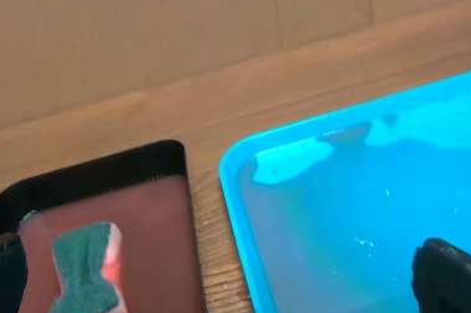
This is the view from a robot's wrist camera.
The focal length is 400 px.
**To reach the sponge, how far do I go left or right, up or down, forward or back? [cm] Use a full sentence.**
The fingertips will meet the sponge after a gripper-frame move of 8.4 centimeters to the left, 15.1 centimeters down and 10.3 centimeters forward.

